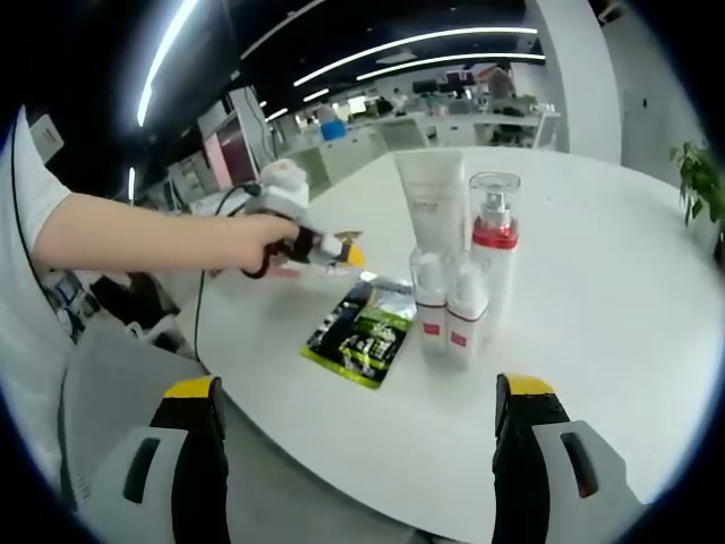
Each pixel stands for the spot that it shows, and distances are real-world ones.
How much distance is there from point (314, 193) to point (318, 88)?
8.781 ft

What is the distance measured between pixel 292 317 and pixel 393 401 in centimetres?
20.1

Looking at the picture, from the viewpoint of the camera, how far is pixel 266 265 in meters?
0.286

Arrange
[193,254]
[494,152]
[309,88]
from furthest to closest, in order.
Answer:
[309,88]
[494,152]
[193,254]

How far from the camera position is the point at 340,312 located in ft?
1.065

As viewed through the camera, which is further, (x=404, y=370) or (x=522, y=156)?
(x=522, y=156)

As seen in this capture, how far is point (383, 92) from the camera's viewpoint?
152.65 inches

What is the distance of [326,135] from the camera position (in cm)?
273.1

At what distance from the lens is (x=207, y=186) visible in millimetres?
3796

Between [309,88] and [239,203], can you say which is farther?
[309,88]

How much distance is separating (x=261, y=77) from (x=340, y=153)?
3126mm

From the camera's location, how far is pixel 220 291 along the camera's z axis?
48.7cm

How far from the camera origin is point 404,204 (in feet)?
1.811

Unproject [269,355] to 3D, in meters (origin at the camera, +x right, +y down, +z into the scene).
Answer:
(-0.123, 0.113, 0.301)

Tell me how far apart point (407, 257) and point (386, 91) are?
5075 millimetres

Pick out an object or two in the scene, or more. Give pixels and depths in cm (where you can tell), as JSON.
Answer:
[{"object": "green-black sachet", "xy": [363, 329], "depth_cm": 28.9}, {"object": "white table", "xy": [612, 340]}, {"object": "tall white tube", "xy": [433, 198], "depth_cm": 18.1}, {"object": "red band", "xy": [494, 232]}]

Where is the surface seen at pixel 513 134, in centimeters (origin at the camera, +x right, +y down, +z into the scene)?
(198.8, -178.2, 221.5)

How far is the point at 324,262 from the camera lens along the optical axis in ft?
1.093
